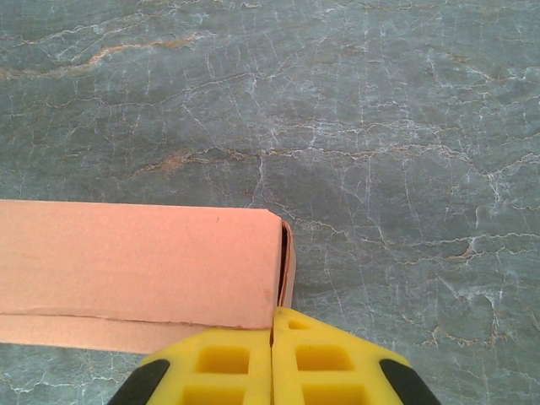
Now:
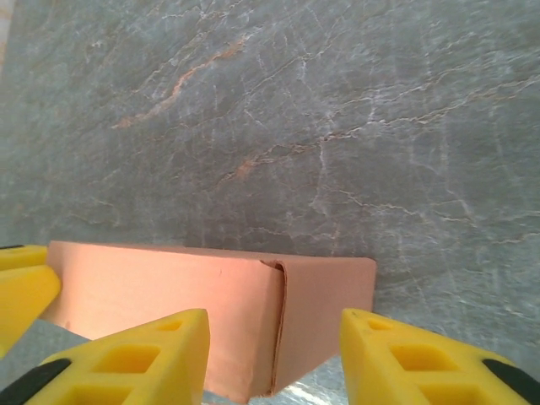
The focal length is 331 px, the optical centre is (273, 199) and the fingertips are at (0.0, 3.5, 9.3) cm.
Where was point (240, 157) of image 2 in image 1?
[169, 150]
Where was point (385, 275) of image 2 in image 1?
[309, 285]
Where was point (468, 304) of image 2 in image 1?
[376, 313]
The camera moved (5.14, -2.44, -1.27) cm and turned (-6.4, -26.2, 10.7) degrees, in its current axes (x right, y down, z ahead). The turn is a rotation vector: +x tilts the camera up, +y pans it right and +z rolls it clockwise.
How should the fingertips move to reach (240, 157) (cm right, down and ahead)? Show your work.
Same point in image 1: (169, 150)
Lens distortion: small
With the camera's turn undone = (169, 150) rotated by (6.4, 26.2, -10.7) degrees = (312, 120)
Shift in x = 312 - 240 = 72 px
Pixels from centre = 312 - 273 = 39 px
Depth = (focal length · move right - pixels from centre · move ahead) / shift = (331 · 5.14 - 39 · (-1.27)) / 72 = (1701.34 - (-49.53)) / 72 = 1750.87 / 72 = 24.3 cm
Right of the camera = (x - centre x) · depth / focal length = (240 - 273) · 24.3 / 331 = -2.4 cm
Down from the camera = (y - centre y) · depth / focal length = (157 - 199) · 24.3 / 331 = -3.1 cm
Offset = (right, down, depth) - fingertips = (-2.4, -3.1, 24.3) - (0.0, 3.5, 9.3) = (-2.4, -6.6, 15.0) cm
If I closed now, would that point be between the fingertips? no
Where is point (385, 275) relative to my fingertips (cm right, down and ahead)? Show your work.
Same point in image 1: (309, 285)
Lens distortion: small
With the camera's turn undone = (309, 285) rotated by (6.4, 26.2, -10.7) degrees = (495, 233)
Shift in x = 495 - 385 = 110 px
Pixels from centre = 495 - 273 = 222 px
Depth = (focal length · move right - pixels from centre · move ahead) / shift = (331 · 5.14 - 222 · (-1.27)) / 110 = (1701.34 - (-281.94)) / 110 = 1983.28 / 110 = 18.0 cm
Right of the camera = (x - centre x) · depth / focal length = (385 - 273) · 18.0 / 331 = 6.1 cm
Down from the camera = (y - centre y) · depth / focal length = (275 - 199) · 18.0 / 331 = 4.1 cm
Offset = (right, down, depth) - fingertips = (6.1, 4.1, 18.0) - (0.0, 3.5, 9.3) = (6.1, 0.6, 8.7) cm
If I closed now, would that point be between the fingertips? no
